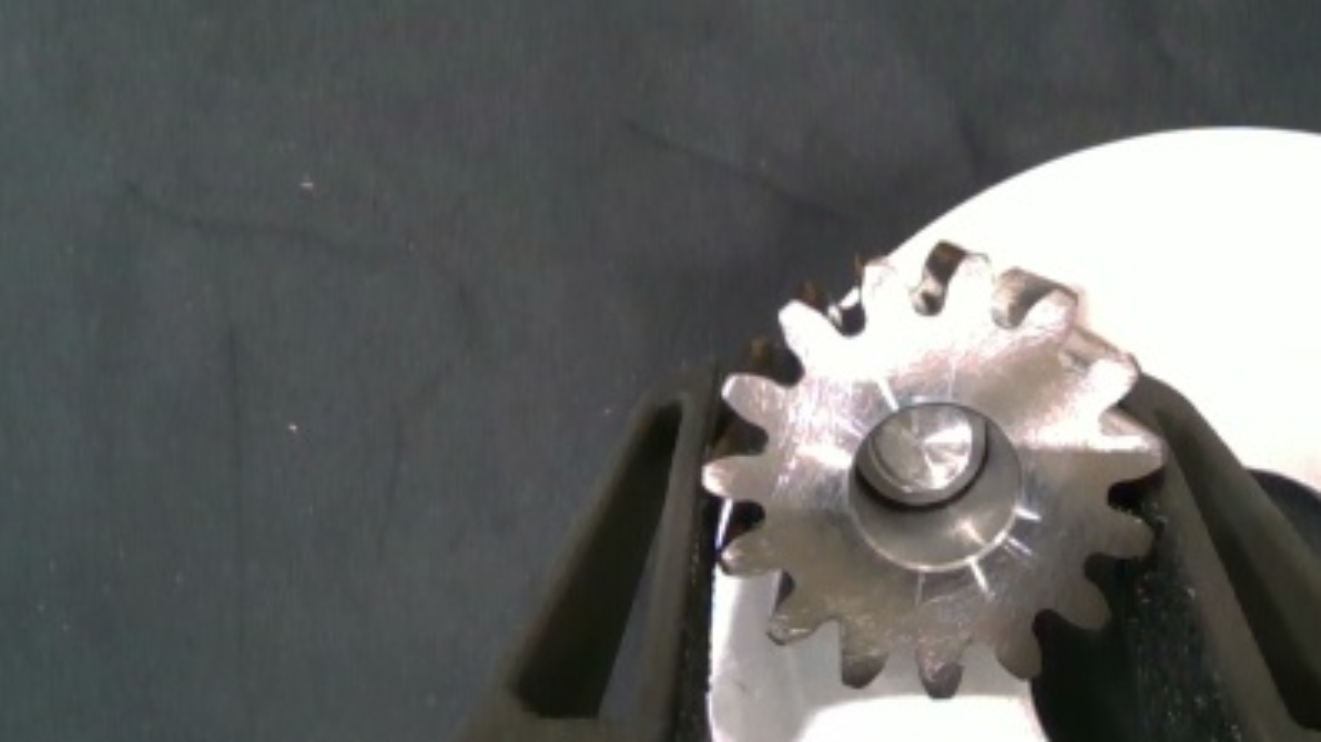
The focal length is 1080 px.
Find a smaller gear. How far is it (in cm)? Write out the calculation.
Pixel: (856, 550)
Edges: (782, 593), (1103, 339)
Size in pixels = sqrt((1103 - 782)^2 + (593 - 339)^2) = 409 px
True size: about 3.9 cm
Distance = focal length * true size / size in pixels = 1080 * 3.9 / 409 = 10.3 cm
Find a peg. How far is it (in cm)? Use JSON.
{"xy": [923, 457], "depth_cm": 11.3}
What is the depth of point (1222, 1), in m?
0.145
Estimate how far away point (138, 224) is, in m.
0.146
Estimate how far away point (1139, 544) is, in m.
0.102
